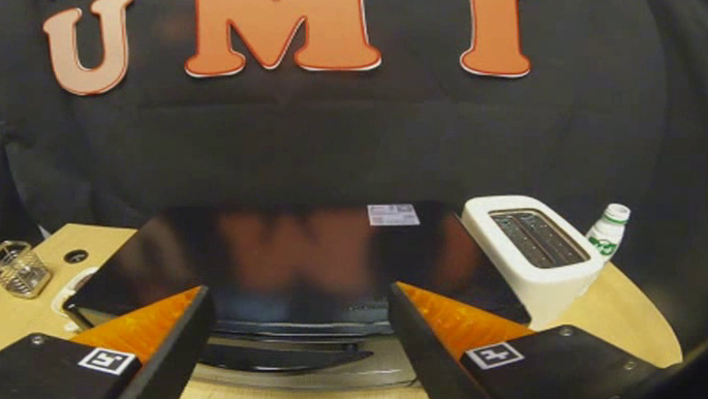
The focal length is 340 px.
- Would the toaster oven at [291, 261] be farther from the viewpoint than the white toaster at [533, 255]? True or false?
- false
